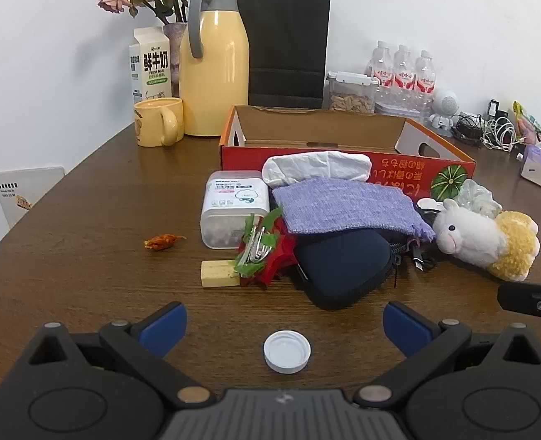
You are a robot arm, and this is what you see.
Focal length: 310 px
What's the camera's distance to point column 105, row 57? About 70.1 centimeters
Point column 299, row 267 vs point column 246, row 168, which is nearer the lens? Point column 299, row 267
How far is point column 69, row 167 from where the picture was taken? About 87.6 centimeters
